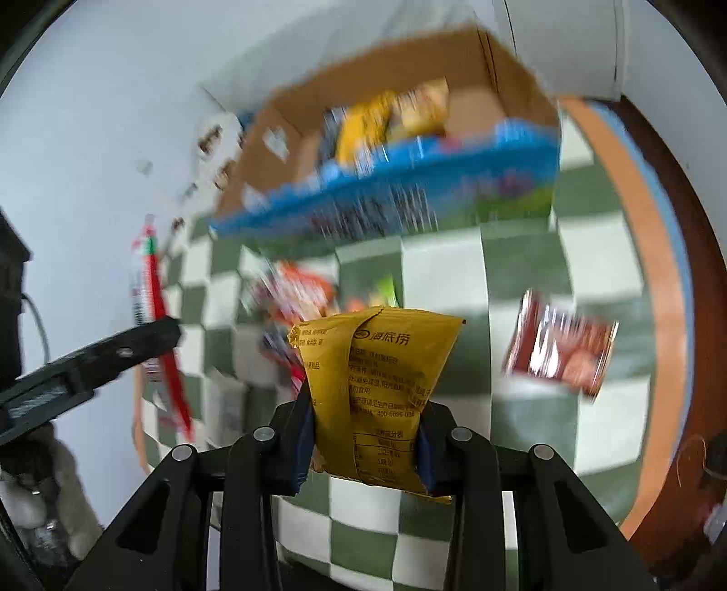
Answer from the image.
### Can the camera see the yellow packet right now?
Yes

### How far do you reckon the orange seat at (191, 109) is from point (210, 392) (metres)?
I can't spot any orange seat.

